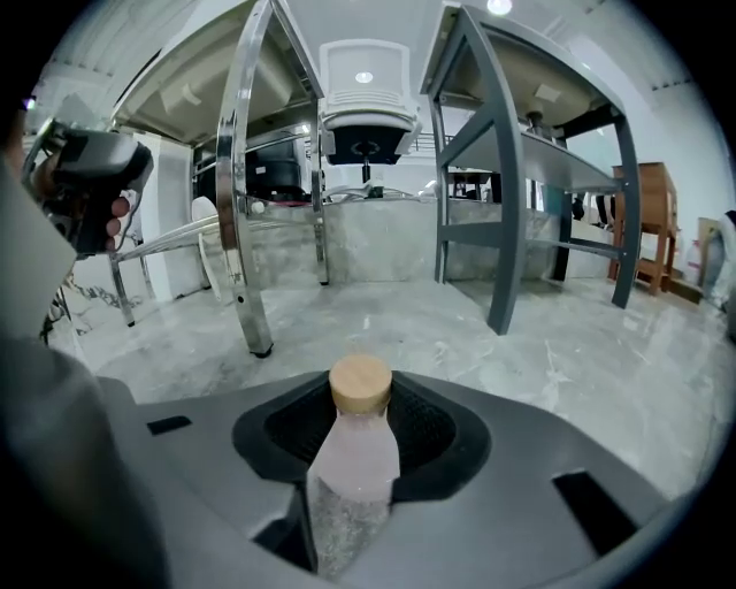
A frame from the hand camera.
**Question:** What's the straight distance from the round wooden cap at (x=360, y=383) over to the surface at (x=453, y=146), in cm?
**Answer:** I get 58.2 cm.

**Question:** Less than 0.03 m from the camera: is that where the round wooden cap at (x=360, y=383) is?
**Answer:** no

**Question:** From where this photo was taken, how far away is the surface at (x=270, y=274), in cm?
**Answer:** 67.5 cm, roughly.

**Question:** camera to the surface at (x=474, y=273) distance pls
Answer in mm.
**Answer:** Maybe 630 mm.

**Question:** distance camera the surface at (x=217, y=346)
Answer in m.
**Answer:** Close to 0.279 m.

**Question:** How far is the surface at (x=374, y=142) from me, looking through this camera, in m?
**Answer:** Approximately 0.730 m.

